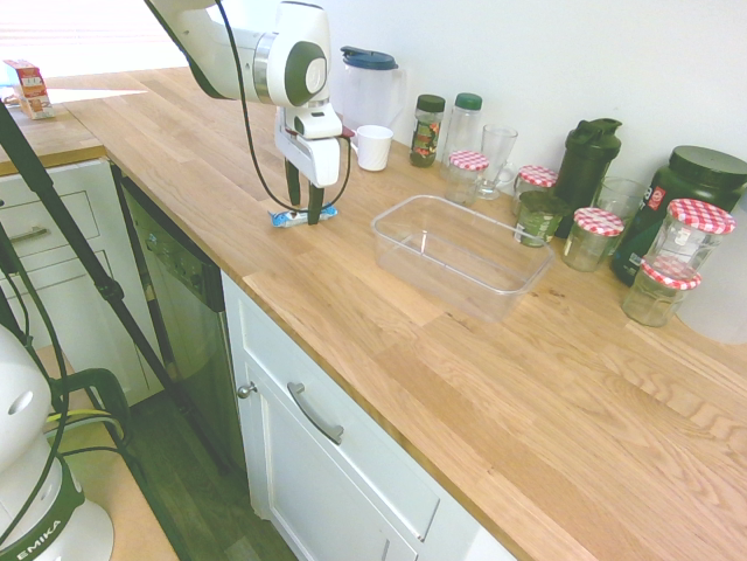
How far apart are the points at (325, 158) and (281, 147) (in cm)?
16.2
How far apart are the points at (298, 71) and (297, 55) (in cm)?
2.0
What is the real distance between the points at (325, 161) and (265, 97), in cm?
13.4
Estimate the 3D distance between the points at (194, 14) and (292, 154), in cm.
28.7
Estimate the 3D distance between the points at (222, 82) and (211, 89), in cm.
2.7
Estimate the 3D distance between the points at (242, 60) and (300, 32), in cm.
9.0
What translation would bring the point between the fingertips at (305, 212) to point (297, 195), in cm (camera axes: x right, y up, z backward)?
-1.9, 3.5, -1.8
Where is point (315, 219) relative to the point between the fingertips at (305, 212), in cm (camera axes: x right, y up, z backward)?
2.5, -1.9, 3.9
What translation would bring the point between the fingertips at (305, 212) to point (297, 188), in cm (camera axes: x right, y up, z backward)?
-1.7, 4.7, -0.9
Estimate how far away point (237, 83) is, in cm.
62.6
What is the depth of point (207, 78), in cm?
63.2
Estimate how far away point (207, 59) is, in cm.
60.9
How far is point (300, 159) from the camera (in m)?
0.780
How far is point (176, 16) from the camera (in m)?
0.514
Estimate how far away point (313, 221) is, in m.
0.840
